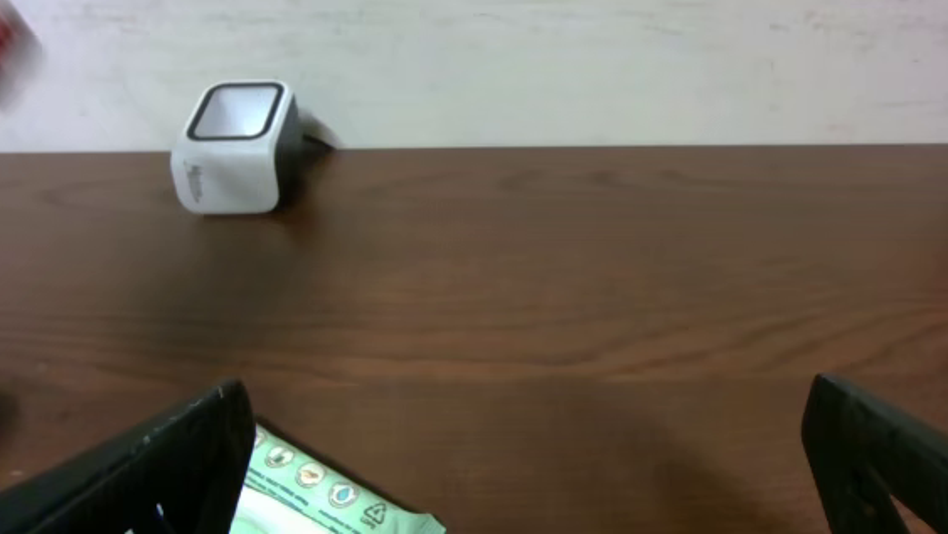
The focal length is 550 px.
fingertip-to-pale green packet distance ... 20 cm.
